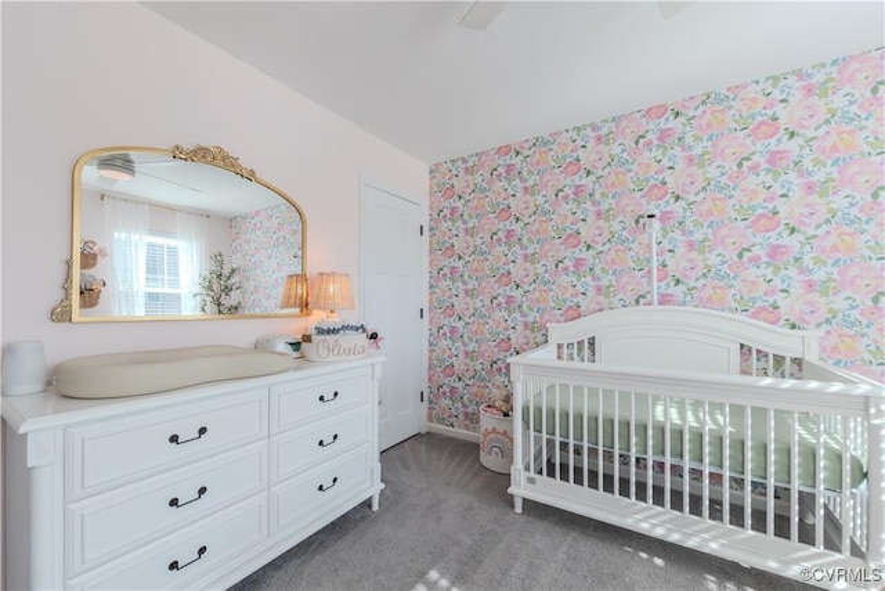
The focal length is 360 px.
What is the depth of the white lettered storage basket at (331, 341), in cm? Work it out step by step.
Opposite edges: (301, 342), (369, 342)
Actual size ≈ 34.7 cm
Apparent size = 369 - 301 = 68 px
Depth = focal length × actual size / apparent size = 360 × 34.7 / 68 = 183.7 cm
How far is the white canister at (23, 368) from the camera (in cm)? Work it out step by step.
Opposite edges: (23, 340), (23, 395)
Actual size ≈ 17.6 cm
Apparent size = 395 - 340 = 55 px
Depth = focal length × actual size / apparent size = 360 × 17.6 / 55 = 115.2 cm
